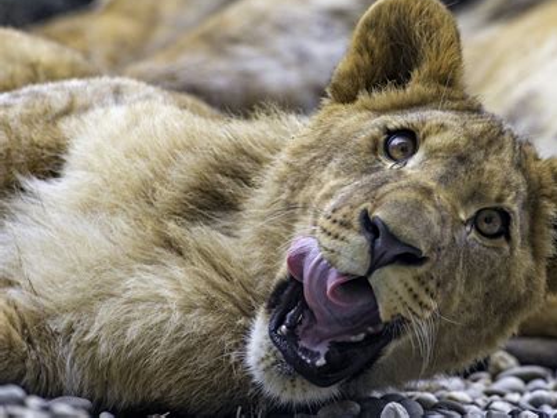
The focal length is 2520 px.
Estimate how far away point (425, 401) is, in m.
7.39
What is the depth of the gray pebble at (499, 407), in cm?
743.7
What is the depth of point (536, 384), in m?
8.75
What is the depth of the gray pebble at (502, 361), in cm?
929.7
